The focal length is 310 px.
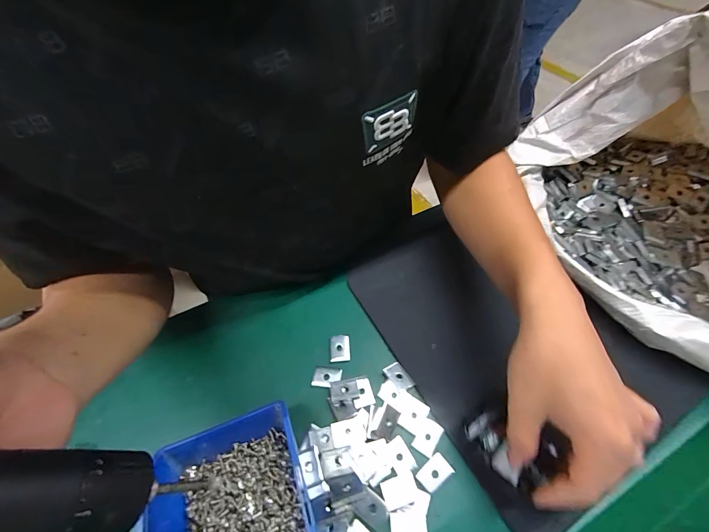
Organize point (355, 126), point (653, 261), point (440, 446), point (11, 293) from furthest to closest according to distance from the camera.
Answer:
point (11, 293) → point (653, 261) → point (440, 446) → point (355, 126)

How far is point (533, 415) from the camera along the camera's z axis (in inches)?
8.41

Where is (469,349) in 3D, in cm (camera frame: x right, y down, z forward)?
(12.0, 8.7, 32.2)

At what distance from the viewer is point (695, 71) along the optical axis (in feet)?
0.95

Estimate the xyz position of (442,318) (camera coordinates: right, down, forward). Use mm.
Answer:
(98, 58, 345)

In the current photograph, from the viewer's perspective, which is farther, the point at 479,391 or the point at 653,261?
the point at 653,261

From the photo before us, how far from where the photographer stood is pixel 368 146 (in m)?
0.23

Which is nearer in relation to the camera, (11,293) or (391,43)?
(391,43)

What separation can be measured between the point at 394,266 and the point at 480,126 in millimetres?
180

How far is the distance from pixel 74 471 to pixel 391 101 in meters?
0.25

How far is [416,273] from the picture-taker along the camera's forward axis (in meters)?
0.37

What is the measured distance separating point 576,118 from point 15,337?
52.7 centimetres

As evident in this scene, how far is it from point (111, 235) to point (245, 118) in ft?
0.45

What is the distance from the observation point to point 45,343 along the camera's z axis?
16.5 cm

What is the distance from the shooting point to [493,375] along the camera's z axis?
30.1 centimetres

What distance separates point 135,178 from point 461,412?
31.8 cm

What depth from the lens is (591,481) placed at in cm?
19.4

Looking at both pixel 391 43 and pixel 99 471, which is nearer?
pixel 99 471

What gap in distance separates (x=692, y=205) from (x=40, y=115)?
65.8 cm

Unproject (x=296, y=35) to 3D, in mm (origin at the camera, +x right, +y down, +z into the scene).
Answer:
(-31, -124, 165)

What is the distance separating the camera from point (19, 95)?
0.15 m

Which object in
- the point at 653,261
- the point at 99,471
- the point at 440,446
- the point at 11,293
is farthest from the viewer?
the point at 11,293

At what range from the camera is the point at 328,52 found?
0.18m
